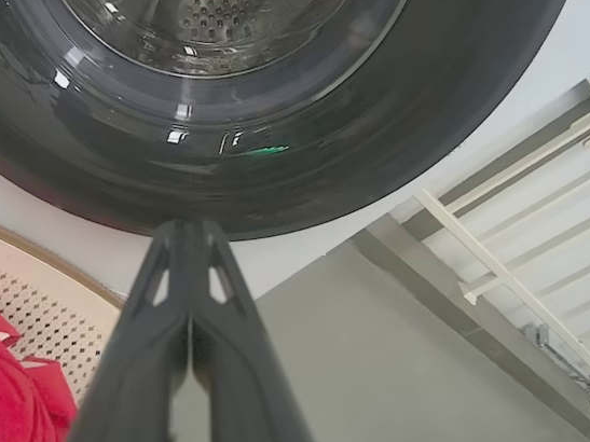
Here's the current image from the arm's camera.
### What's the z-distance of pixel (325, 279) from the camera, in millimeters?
1338 millimeters

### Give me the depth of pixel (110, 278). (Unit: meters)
0.546 meters

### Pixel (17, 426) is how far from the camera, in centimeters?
40.2 centimeters

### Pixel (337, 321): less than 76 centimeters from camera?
No

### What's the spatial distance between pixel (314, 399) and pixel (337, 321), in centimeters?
28.5 centimeters

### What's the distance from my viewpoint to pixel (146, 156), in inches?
16.7 inches

